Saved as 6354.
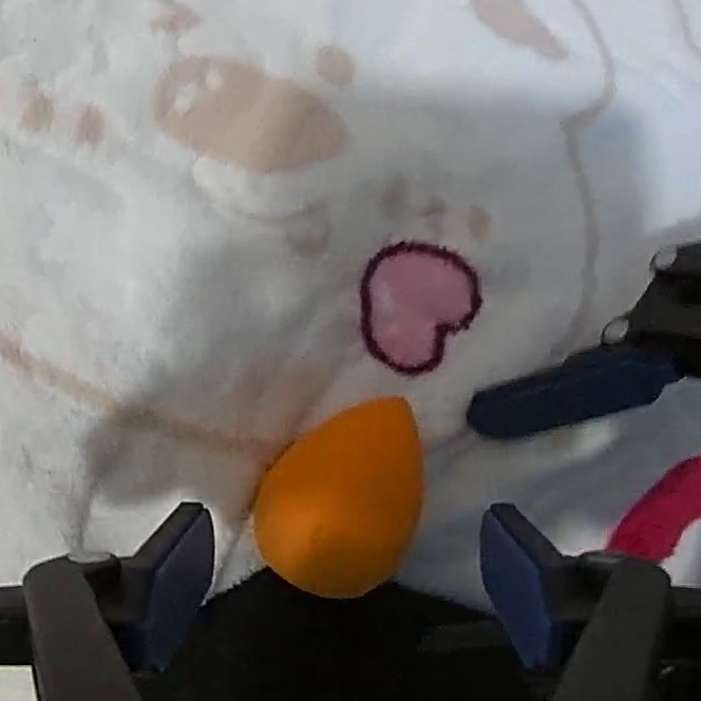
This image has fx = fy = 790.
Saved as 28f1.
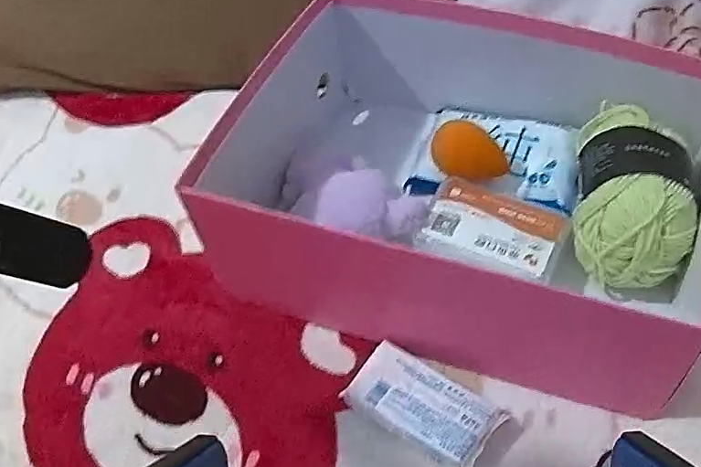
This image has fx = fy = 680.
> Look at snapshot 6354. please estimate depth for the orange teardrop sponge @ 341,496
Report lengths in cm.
~17.9 centimetres
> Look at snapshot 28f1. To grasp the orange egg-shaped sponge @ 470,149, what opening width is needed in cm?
~4.9 centimetres
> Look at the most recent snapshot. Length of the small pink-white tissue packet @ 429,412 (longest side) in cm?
~8.2 centimetres
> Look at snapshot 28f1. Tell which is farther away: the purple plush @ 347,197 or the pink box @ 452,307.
the purple plush
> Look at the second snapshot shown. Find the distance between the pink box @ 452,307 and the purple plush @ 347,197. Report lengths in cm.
~11.6 centimetres
